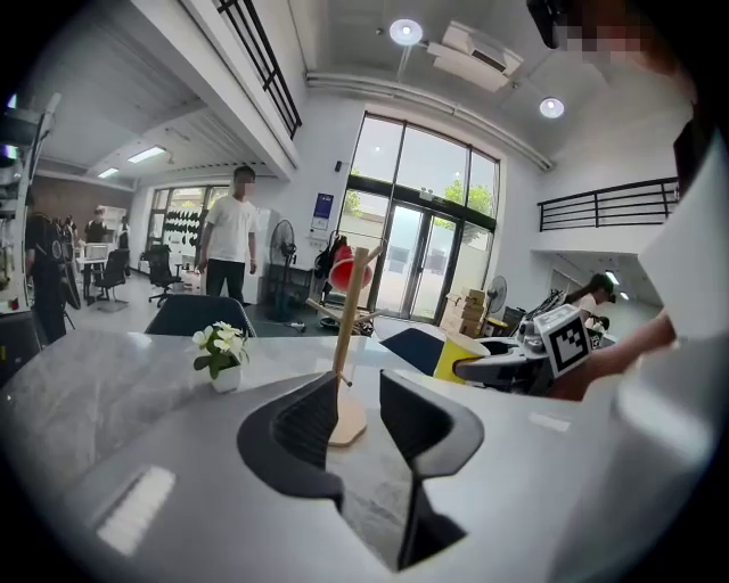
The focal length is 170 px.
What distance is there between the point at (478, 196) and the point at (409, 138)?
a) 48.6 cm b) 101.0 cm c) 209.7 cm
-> c) 209.7 cm
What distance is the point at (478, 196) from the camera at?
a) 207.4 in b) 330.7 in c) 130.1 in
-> c) 130.1 in
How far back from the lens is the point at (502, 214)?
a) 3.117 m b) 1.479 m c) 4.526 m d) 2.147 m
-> a) 3.117 m
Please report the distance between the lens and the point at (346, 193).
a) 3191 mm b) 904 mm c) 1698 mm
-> a) 3191 mm
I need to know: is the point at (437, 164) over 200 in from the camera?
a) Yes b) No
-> b) No
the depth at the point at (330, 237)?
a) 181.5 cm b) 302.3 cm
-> b) 302.3 cm
